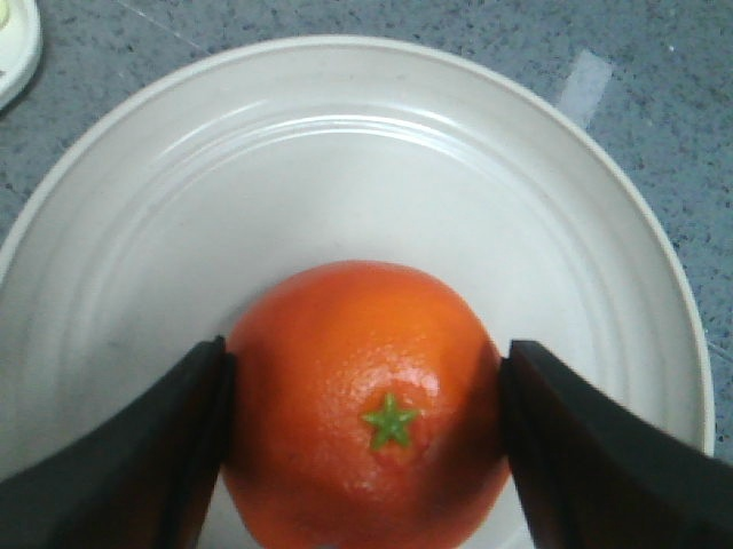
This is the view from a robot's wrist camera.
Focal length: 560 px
distance from the surface at <278, 372> to the surface at <135, 137>: 92 mm
direct distance the surface at <554, 239>–the surface at <509, 255>: 17 mm
real distance the surface at <457, 328> to the surface at <244, 328>: 47 mm
farther from viewpoint the surface at <554, 239> vs the surface at <457, 328>: the surface at <554, 239>
the surface at <278, 372> camera distance: 109 mm
the surface at <244, 328> depth (from camera): 125 mm
